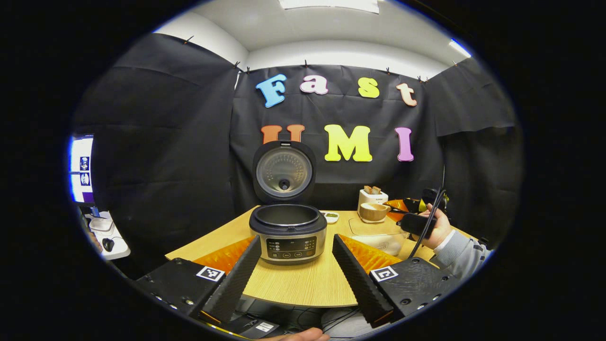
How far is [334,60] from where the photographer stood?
994mm

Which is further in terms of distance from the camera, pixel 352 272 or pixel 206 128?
pixel 206 128

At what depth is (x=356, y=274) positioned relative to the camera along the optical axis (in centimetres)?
7.5

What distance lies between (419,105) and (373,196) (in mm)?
959

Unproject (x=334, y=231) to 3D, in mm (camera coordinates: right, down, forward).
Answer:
(141, 286, 580)

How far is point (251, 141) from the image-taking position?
101.9cm

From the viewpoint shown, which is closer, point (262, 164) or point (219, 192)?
point (262, 164)

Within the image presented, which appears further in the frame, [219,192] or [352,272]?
[219,192]

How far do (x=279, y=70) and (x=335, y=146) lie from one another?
90.7 centimetres

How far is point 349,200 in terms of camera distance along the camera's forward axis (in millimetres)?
961

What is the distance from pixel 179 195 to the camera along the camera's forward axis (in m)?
0.647

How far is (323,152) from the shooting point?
3.242 feet

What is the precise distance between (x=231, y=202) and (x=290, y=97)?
100.1 cm

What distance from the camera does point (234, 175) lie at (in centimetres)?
104.2

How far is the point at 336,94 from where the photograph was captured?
98.0 centimetres

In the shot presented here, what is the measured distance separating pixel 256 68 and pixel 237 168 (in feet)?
3.506

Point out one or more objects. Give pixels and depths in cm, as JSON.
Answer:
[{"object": "open rice cooker", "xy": [288, 228], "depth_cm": 34.8}]

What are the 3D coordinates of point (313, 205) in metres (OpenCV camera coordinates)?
(0.079, 0.256, 0.994)
